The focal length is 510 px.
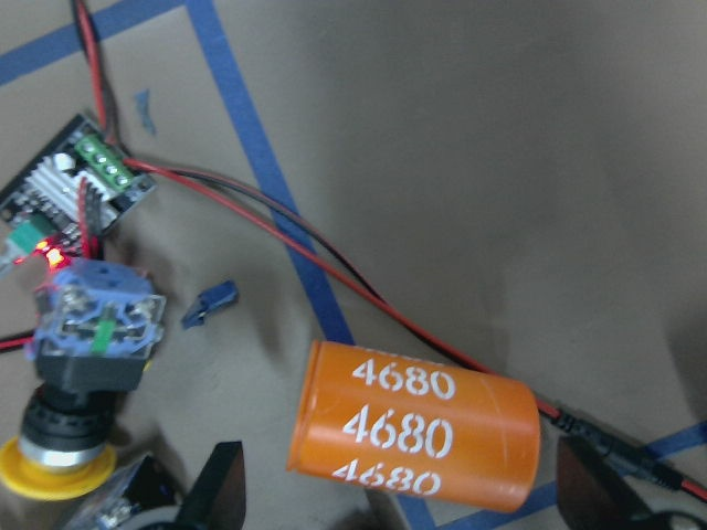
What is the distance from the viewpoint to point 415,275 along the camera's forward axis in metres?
0.202

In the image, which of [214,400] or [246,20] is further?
[214,400]

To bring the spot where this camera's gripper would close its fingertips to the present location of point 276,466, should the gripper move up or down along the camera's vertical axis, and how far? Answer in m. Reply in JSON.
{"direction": "down", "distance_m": 0.025}

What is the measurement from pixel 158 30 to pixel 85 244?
0.271 feet

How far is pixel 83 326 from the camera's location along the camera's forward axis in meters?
0.165

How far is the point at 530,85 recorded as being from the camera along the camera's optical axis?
7.60 inches

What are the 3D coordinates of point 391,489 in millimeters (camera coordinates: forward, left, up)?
(171, -12, -74)

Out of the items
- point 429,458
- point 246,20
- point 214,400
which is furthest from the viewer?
point 214,400

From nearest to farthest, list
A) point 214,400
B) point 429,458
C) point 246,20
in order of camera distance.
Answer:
point 429,458 → point 246,20 → point 214,400

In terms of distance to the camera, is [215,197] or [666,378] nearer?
[215,197]

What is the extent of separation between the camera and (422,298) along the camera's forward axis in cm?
20.4

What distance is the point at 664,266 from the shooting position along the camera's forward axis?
0.204 meters

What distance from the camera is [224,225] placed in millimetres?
198

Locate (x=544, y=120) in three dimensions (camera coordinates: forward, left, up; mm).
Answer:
(195, -71, 56)

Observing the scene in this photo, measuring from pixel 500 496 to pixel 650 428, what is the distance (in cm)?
8.8

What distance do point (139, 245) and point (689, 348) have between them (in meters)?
0.224

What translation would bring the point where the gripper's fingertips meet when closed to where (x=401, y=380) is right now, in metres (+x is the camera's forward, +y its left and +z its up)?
(0.011, -0.003, 0.020)

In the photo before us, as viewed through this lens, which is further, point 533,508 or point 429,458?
point 533,508

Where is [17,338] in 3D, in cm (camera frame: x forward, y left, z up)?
(20.3, 13.5, -2.8)

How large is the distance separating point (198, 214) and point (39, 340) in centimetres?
6.9

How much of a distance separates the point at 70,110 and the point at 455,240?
154 millimetres

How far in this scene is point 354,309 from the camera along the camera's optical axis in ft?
0.668

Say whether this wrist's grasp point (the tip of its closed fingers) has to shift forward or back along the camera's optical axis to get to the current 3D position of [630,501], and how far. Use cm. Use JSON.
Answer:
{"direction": "back", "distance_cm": 5.0}

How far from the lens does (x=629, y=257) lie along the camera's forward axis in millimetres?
203

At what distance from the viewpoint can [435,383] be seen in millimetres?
173

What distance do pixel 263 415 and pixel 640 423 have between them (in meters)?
0.156

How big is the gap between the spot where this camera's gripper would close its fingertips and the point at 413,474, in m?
0.012
